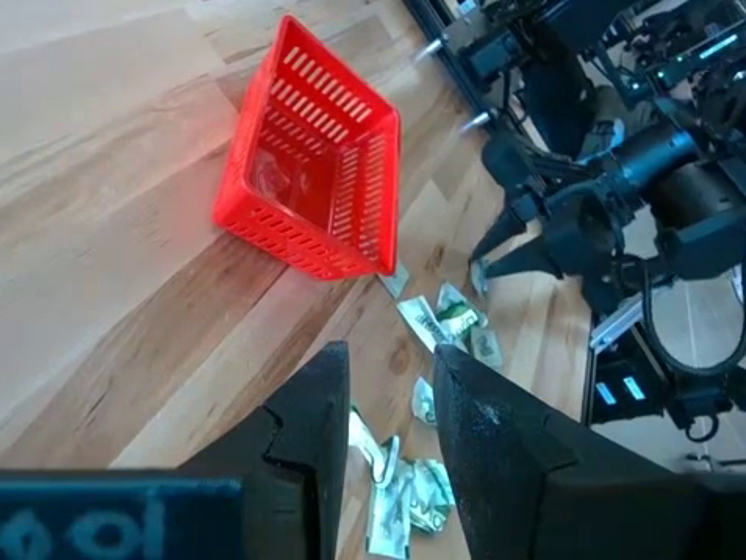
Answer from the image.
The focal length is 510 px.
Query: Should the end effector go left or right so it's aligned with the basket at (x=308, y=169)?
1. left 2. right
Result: 1
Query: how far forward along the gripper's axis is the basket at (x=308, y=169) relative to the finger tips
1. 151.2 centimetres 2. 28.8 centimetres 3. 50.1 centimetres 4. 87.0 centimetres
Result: 2
